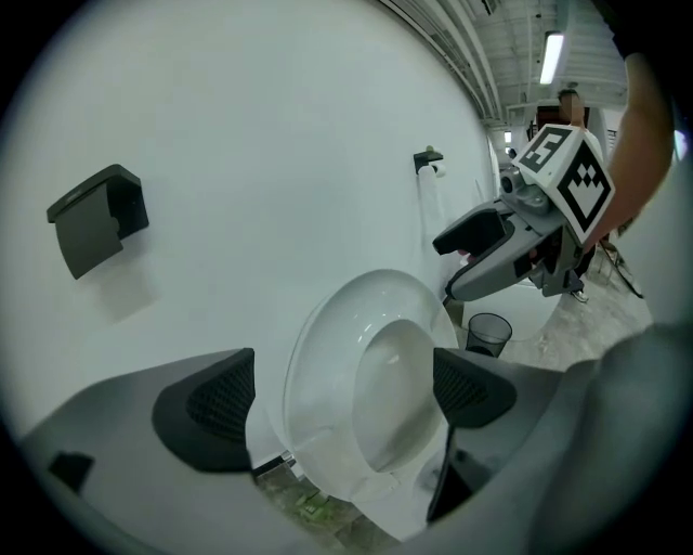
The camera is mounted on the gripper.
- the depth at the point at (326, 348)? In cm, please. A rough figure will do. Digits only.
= 17
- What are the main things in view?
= A white toilet, a dark wall-mounted holder, a paper roll on another holder, a dark see-through bin, two grippers and a person's arm are in view.
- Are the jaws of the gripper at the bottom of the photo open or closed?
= Open
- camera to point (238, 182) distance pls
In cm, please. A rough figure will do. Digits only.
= 29
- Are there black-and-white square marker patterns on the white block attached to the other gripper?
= Yes, the white block has black-and-white square markers on its faces.
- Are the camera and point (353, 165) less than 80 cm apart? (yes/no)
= yes
